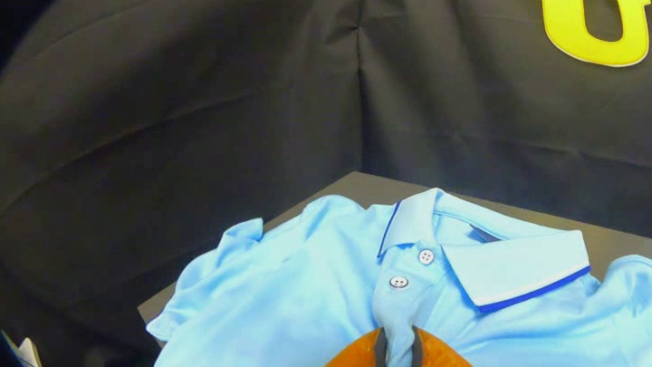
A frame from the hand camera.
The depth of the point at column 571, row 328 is 10 centimetres.
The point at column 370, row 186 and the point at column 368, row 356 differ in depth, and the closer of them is the point at column 368, row 356.
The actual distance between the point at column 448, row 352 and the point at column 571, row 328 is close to 9 centimetres.
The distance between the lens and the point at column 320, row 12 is 68 centimetres.
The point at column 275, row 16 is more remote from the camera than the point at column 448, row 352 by 54 centimetres.
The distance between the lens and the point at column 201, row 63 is 59 centimetres.
